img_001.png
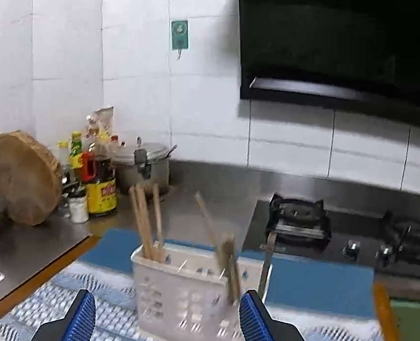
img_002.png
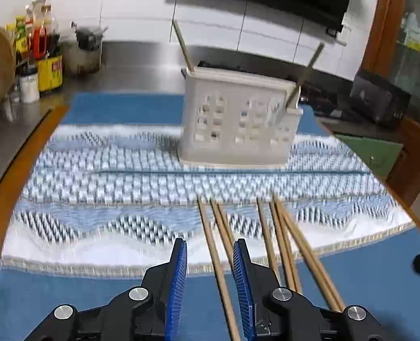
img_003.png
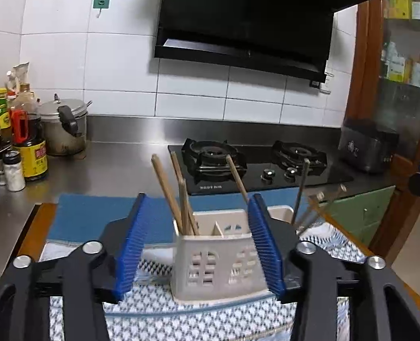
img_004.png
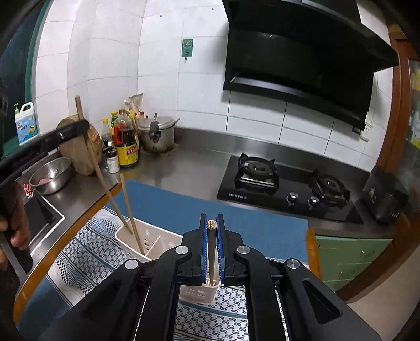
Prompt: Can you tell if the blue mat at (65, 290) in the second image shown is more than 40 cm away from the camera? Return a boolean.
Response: false

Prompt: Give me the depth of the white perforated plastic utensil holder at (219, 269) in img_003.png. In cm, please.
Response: 34.1

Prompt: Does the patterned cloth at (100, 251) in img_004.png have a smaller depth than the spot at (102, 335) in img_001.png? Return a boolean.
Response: true

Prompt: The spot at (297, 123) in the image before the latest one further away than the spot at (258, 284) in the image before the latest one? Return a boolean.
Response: true

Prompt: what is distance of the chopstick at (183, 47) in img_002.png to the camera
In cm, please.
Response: 34.5

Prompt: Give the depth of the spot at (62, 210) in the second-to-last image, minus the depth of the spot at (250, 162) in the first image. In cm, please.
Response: -69.8

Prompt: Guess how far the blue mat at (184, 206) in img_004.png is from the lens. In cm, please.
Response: 51.2

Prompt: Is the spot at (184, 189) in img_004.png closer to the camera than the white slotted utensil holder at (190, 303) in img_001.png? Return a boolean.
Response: false

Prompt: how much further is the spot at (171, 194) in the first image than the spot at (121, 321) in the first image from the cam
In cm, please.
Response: 74.2

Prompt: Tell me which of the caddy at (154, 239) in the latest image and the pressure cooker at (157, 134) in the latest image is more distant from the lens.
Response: pressure cooker

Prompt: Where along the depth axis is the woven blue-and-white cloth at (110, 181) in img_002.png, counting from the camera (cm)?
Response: 33.3

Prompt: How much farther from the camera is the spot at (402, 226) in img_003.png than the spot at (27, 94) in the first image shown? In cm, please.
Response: 17.6

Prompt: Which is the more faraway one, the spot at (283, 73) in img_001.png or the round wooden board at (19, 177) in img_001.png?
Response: spot at (283, 73) in img_001.png

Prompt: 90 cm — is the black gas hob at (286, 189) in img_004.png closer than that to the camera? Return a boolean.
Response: true

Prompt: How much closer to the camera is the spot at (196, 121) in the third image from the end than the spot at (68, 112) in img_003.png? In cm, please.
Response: 35.2

